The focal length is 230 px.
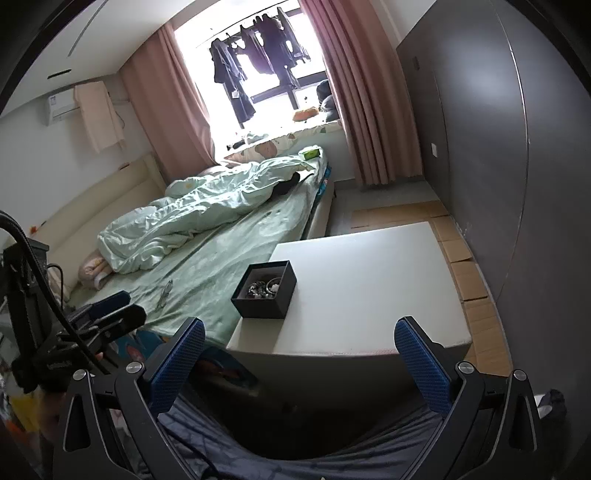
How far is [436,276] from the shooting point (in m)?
0.38

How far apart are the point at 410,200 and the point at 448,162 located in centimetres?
50.9

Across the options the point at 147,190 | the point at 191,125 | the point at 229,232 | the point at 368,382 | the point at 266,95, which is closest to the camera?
the point at 368,382

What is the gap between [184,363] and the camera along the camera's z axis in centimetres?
8.5

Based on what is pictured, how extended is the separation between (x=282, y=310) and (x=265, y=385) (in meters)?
0.25

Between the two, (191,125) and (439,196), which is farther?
(191,125)

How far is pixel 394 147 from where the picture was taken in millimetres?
1591

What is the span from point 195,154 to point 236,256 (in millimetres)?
1868

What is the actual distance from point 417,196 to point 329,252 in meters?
1.35

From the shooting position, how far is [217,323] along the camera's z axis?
1.597 ft

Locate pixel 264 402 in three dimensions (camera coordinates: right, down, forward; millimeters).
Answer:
(-90, 393, 509)

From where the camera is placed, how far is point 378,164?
168.0cm

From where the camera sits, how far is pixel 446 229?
3.723ft

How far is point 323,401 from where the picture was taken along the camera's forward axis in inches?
20.59

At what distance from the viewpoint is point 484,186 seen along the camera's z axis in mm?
670

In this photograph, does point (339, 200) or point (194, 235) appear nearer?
point (194, 235)

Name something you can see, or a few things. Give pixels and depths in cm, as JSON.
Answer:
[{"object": "jewelry", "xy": [264, 287], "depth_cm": 49.3}]

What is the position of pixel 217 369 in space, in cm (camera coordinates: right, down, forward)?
(-20.9, 29.7, 50.6)
